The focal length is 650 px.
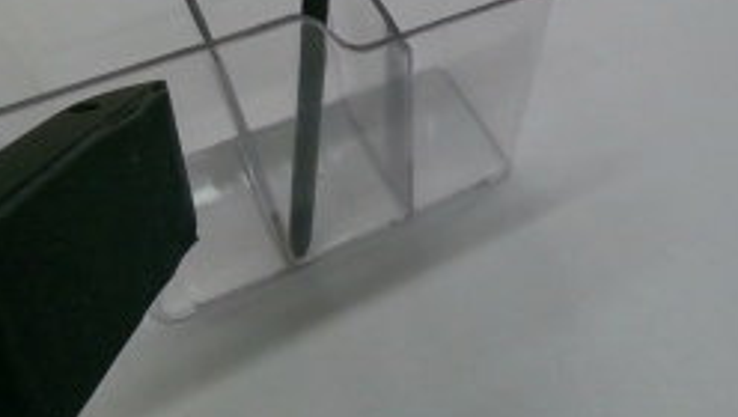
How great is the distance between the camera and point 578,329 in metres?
0.20

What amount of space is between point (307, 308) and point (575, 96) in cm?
12.8

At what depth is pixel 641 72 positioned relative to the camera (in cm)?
24.5

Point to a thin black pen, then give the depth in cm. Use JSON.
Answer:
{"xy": [313, 37], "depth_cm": 13.0}

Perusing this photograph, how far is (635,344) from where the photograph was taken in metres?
0.19

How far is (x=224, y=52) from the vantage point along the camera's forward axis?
12.4 cm

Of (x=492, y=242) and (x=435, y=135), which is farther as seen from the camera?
(x=492, y=242)

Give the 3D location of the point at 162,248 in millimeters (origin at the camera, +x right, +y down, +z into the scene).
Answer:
(-26, 5, 89)

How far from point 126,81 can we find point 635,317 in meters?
0.16

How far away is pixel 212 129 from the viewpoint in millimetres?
140

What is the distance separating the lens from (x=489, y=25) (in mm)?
149

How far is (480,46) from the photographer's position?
154 millimetres

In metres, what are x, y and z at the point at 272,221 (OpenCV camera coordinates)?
(-0.025, 0.003, 0.181)

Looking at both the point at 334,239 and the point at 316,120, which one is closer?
the point at 316,120

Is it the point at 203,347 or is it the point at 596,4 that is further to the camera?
the point at 596,4

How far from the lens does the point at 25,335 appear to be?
6.7cm

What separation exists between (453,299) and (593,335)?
1.75 inches

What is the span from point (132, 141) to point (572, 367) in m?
0.15
